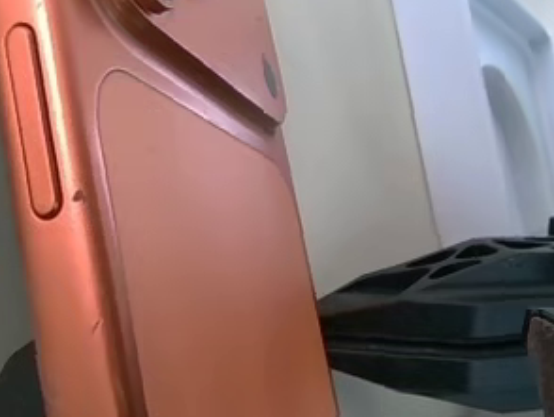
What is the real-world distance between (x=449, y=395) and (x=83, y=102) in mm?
90

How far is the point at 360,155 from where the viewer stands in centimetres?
19.7

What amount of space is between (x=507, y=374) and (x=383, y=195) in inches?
3.04

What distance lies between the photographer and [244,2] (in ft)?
0.461

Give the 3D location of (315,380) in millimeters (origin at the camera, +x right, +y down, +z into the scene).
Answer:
(7, 31, 131)

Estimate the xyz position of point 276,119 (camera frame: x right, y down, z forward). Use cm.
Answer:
(0.0, -1.6, 14.0)

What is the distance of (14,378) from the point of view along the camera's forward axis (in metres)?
0.077

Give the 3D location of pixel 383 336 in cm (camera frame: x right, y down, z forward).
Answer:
(2.0, 2.4, 13.8)

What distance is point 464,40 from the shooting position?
0.746 ft

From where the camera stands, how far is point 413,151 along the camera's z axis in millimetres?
226

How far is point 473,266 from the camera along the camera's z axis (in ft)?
0.457

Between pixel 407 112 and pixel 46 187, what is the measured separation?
0.173 meters

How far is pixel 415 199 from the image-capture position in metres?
0.219

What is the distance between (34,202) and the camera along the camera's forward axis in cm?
7.2

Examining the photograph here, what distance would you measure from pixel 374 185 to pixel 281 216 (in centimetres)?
6.3

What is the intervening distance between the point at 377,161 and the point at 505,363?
0.084m

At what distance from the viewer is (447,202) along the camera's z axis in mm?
226
